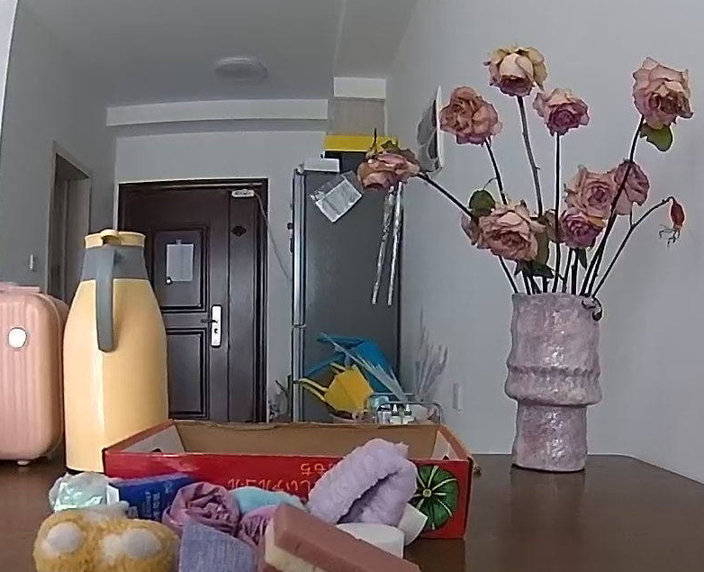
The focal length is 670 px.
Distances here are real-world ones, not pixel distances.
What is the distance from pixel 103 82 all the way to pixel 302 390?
2.593 meters

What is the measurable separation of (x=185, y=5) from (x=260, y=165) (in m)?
1.925

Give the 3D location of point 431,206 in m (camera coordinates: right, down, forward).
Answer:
(0.326, -0.334, 2.754)

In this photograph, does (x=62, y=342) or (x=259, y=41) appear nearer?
(x=62, y=342)

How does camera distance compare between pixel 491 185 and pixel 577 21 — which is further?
pixel 491 185

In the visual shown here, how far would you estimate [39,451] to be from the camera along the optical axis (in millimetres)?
795

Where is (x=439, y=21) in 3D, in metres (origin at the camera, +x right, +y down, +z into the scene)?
(0.358, -1.094, 2.569)

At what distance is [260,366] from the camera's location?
16.412 ft

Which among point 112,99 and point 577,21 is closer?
point 577,21

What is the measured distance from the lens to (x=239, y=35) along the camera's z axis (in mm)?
3700

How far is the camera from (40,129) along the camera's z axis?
337.3cm

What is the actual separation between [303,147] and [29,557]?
4.852 meters

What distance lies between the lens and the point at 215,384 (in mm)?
4959

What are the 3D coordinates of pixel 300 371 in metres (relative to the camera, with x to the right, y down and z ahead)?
(-0.269, 0.444, 3.464)

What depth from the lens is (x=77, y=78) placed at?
397.0cm

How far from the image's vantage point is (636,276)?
1.029 m

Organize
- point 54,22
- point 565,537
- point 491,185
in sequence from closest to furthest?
point 565,537 → point 491,185 → point 54,22

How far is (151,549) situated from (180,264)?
15.780 ft

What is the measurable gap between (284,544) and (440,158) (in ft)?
7.649

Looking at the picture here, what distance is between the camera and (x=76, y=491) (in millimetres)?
484

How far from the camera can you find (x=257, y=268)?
5067 millimetres

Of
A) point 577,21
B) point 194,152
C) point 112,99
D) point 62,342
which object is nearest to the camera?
point 62,342

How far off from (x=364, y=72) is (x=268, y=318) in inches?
78.57
